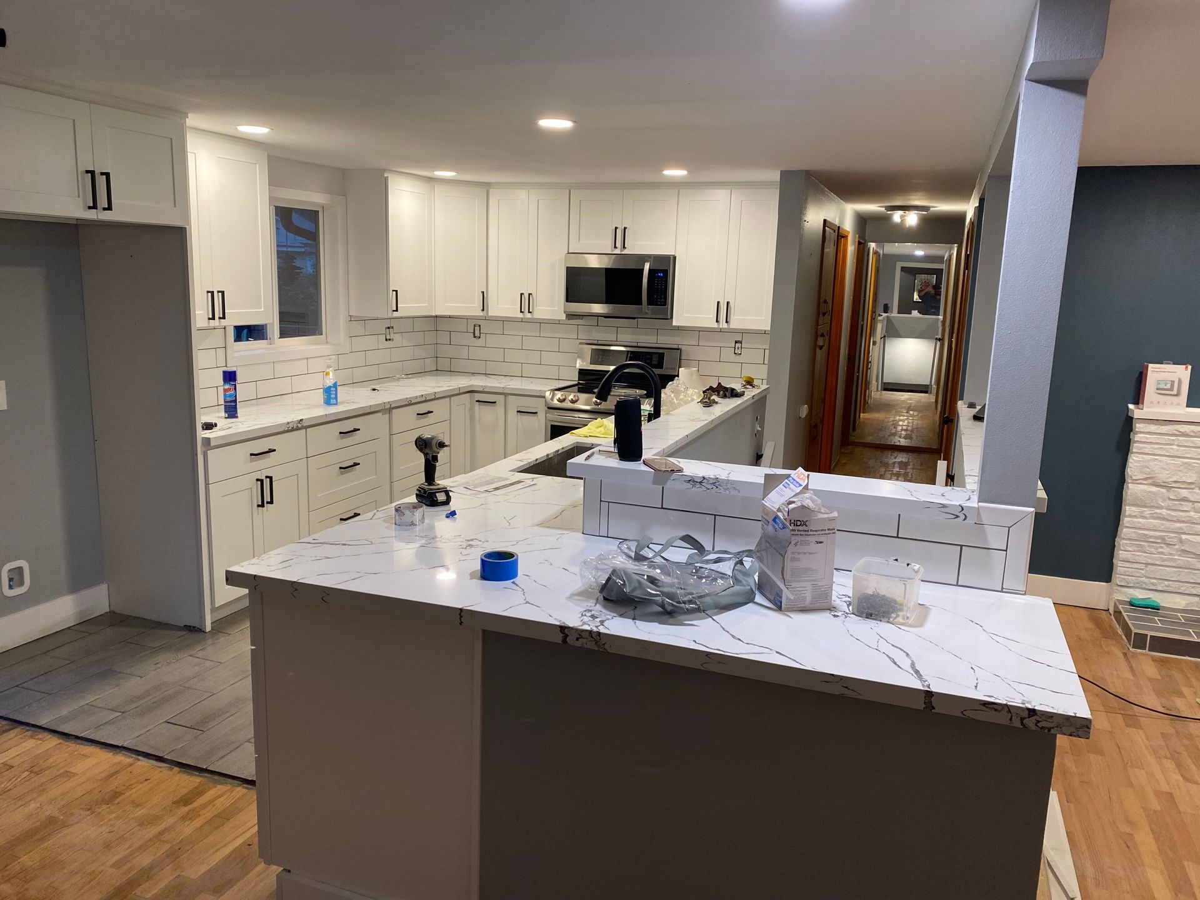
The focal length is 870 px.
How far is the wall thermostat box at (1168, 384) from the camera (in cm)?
417.2
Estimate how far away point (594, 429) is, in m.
3.71
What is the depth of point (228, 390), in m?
4.12
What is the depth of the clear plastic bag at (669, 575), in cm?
186.5
